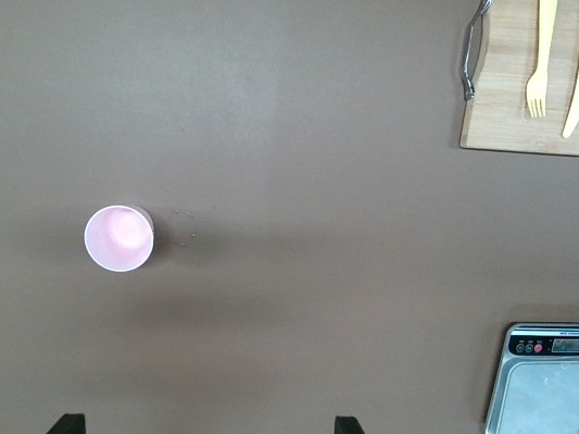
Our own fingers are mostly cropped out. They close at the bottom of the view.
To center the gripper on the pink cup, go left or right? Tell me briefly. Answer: Should be left.
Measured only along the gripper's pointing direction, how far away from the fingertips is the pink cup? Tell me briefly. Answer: 39.0 centimetres forward.
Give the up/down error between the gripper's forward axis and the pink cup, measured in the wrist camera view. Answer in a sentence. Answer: Nudge it 6.9 centimetres up.
